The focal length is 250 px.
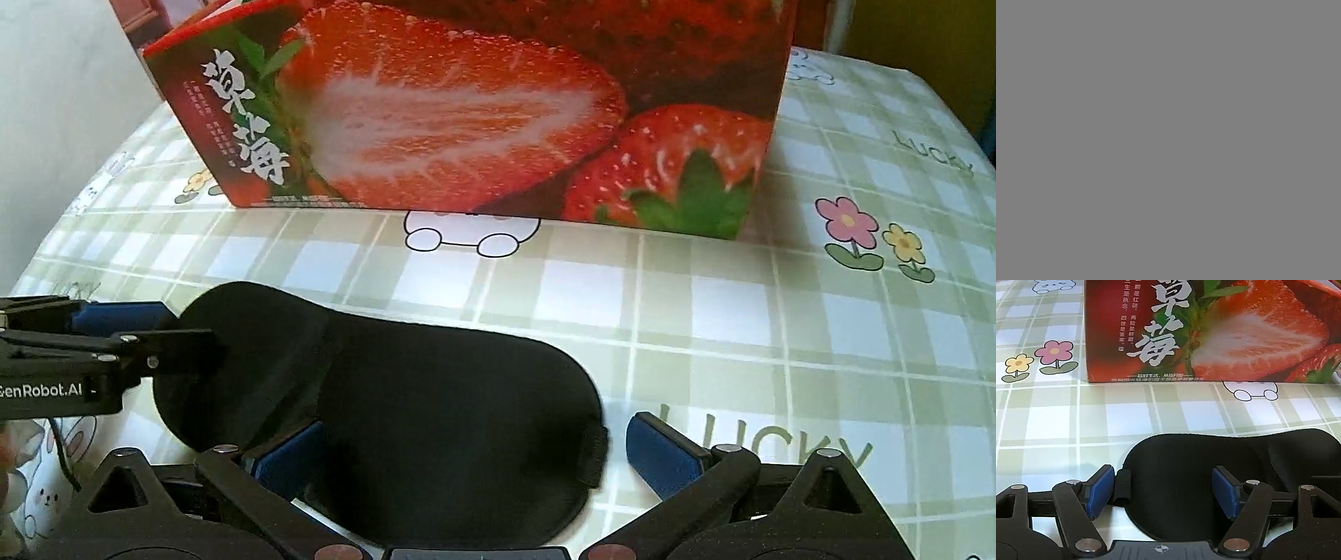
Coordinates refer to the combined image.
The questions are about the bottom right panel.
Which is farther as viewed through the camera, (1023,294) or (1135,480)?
(1023,294)

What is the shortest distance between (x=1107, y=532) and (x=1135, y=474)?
4.2cm

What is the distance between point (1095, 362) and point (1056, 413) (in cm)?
5.4

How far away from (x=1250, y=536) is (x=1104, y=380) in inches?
7.34

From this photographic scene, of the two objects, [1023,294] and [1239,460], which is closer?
[1239,460]

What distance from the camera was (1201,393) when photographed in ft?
0.778

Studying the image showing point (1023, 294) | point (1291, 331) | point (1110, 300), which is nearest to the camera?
point (1110, 300)

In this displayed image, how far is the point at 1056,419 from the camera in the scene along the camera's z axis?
0.187 metres

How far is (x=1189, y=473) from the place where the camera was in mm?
163

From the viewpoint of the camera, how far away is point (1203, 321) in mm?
187

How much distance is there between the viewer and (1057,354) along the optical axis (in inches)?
9.11

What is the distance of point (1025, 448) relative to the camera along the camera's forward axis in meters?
0.166

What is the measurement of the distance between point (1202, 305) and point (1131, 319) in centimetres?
5.5

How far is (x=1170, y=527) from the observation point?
0.454ft

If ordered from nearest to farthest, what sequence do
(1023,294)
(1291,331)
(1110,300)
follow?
(1110,300) < (1291,331) < (1023,294)

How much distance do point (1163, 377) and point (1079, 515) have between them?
0.175m

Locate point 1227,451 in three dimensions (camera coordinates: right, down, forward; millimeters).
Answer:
(44, 24, 183)

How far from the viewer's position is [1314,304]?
18.6cm

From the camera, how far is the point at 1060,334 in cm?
25.2

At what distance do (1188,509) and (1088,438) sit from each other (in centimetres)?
9.2

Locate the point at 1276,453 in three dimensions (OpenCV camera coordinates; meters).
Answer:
(0.089, 0.028, 0.192)

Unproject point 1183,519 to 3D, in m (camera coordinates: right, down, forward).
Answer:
(0.009, 0.060, 0.143)
